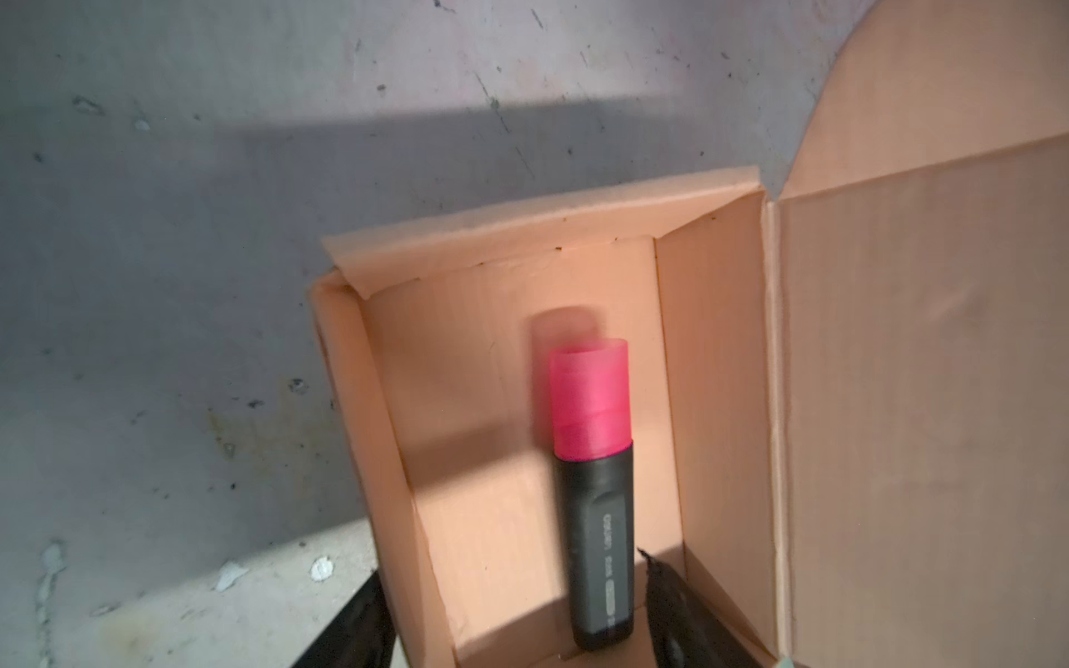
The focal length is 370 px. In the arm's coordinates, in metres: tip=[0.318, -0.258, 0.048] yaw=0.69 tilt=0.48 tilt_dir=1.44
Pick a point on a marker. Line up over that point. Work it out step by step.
Marker: at (588, 369)
Where the gripper would land: (488, 506)
Gap right in the image ≈ 0.027 m
Gap up in the image ≈ 0.044 m
Image right, in the arm's axes = (cos(yaw), sin(yaw)) = (cos(0.69), sin(0.69)) = (0.771, 0.637)
Image up, in the arm's axes = (-sin(yaw), cos(yaw)) = (-0.637, 0.771)
Move = gap right · image right + gap up · image up = 0.027 · (0.771, 0.637) + 0.044 · (-0.637, 0.771) = (-0.007, 0.051) m
New position = tip + move = (0.318, -0.258) + (-0.007, 0.051) = (0.311, -0.207) m
Distance to move = √((-0.007)² + 0.051²) = 0.051 m
Lined up to begin with (within 0.02 m)? 0.051 ≥ 0.02, so no
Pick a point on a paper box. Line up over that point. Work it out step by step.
Paper box: at (844, 325)
Where the gripper would land: (488, 506)
Gap right in the image ≈ 0.075 m
Gap up in the image ≈ 0.058 m
Image right, in the arm's axes = (cos(yaw), sin(yaw)) = (cos(0.69), sin(0.69)) = (0.771, 0.637)
Image up, in the arm's axes = (-sin(yaw), cos(yaw)) = (-0.637, 0.771)
Move = gap right · image right + gap up · image up = 0.075 · (0.771, 0.637) + 0.058 · (-0.637, 0.771) = (0.021, 0.092) m
New position = tip + move = (0.318, -0.258) + (0.021, 0.092) = (0.339, -0.166) m
Distance to move = √(0.021² + 0.092²) = 0.094 m
Lined up to begin with (within 0.02 m)? 0.094 ≥ 0.02, so no
